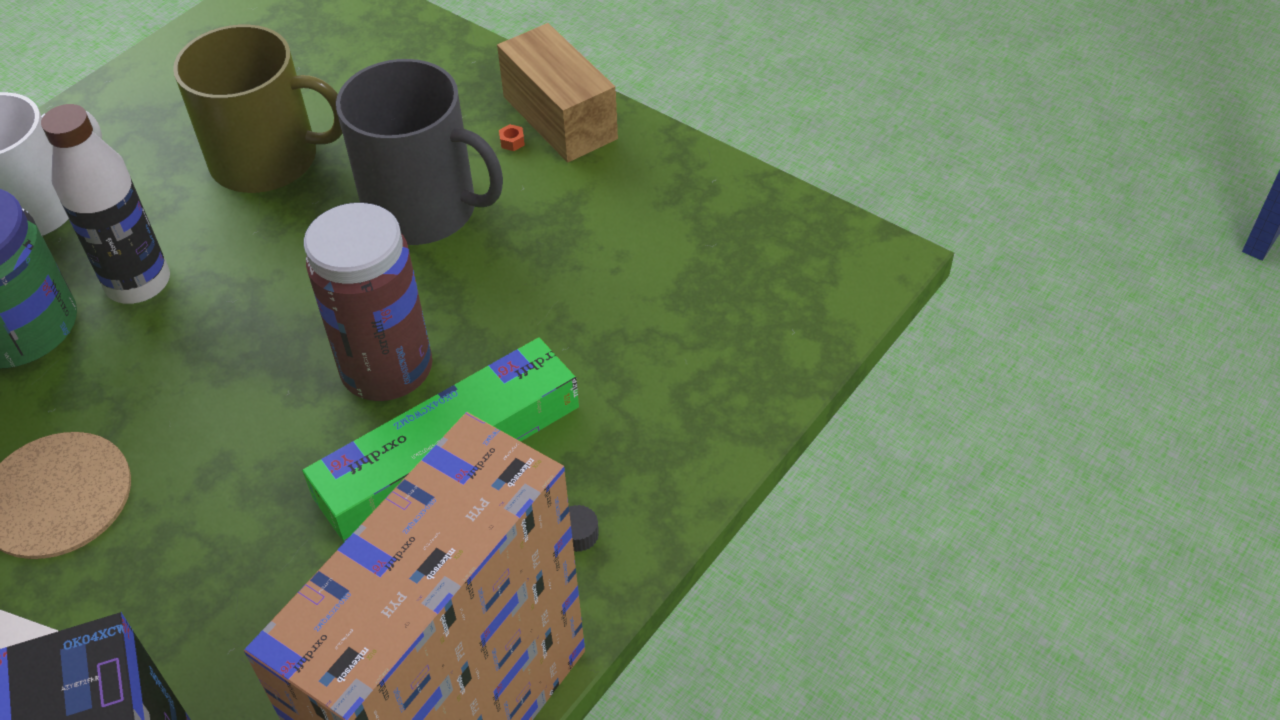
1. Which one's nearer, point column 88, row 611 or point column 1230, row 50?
Point column 88, row 611, I think.
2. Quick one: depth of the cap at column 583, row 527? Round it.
87 centimetres or so.
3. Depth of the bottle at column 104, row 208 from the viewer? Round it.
It's about 95 centimetres away.
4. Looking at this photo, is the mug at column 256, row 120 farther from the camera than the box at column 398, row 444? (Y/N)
Y.
